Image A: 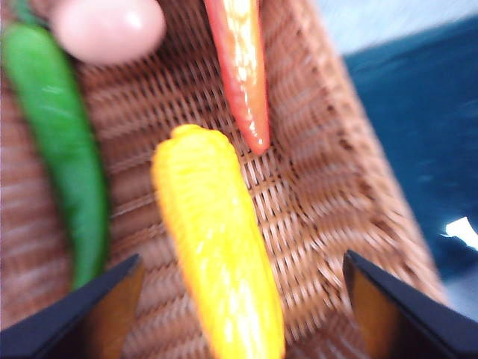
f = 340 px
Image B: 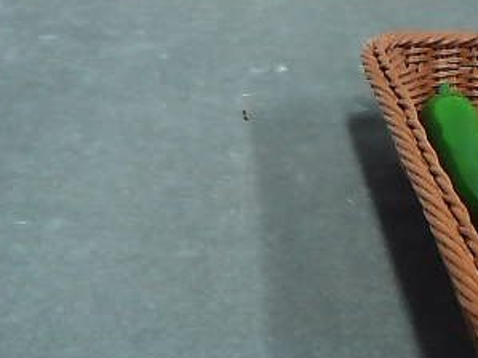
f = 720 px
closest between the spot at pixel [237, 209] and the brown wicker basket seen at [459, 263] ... brown wicker basket seen at [459, 263]
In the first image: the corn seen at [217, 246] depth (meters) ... 0.164
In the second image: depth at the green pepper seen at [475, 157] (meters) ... 0.359
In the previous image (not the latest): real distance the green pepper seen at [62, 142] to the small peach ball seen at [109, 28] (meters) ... 0.068
